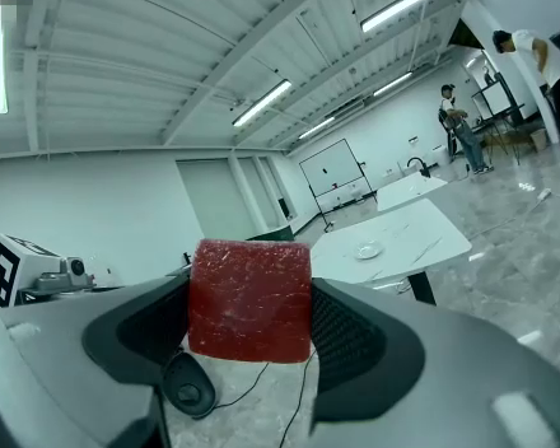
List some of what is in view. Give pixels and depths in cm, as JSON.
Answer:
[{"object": "plate", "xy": [367, 251], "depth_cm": 80.2}]

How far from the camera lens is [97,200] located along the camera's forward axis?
1871 millimetres

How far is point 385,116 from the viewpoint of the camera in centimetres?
446.8

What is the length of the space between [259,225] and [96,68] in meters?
4.18

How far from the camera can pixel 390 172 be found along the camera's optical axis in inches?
195.80

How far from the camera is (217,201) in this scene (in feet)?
12.78

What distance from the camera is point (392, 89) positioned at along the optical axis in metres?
4.05

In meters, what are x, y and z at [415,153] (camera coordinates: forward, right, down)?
(4.509, 3.743, -1.748)

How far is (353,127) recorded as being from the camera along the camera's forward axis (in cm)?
487.3

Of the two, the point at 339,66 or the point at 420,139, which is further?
the point at 420,139

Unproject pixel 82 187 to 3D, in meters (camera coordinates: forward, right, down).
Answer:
(1.708, -2.555, -0.353)

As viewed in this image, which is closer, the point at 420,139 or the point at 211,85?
the point at 211,85

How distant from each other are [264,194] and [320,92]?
282.8cm

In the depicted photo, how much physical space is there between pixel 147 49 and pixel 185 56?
44.8 centimetres

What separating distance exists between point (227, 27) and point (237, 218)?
3.56 meters

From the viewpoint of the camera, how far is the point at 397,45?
8.846 ft

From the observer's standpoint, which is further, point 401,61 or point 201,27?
point 401,61

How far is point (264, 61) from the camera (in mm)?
2068
